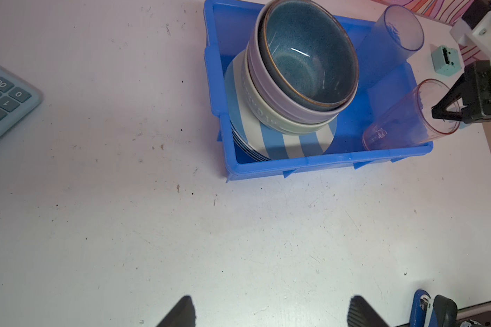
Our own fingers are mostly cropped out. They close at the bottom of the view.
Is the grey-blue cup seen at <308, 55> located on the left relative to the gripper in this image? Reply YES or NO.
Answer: NO
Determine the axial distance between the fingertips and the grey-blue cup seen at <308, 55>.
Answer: 13.0 in
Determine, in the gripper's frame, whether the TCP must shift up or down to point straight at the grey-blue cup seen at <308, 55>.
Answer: up
